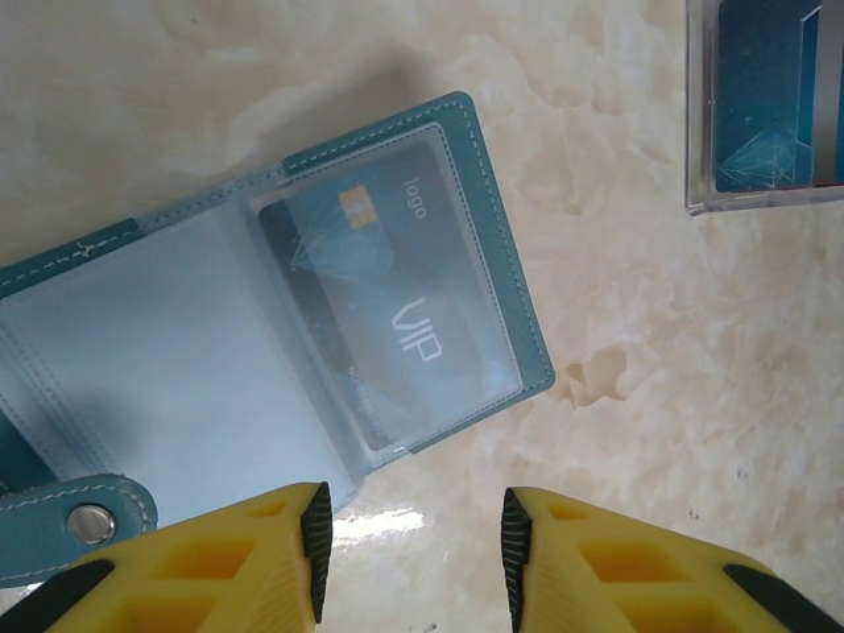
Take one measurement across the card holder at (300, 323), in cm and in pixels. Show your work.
True span ≈ 14.1 cm
Edges: (32, 446), (515, 250)
Apparent span = √((515 − 32)² + (446 − 250)²) = 521 px
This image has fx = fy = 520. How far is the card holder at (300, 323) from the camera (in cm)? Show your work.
Depth = focal length × true span ÷ apparent span = 520 × 14.1 ÷ 521 = 14.1 cm
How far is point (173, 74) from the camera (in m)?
0.13
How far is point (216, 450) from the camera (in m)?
0.14
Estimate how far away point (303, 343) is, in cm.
15.3
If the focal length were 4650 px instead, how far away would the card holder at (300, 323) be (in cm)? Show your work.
Depth = focal length × true span ÷ apparent span = 4650 × 14.1 ÷ 521 = 125.8 cm
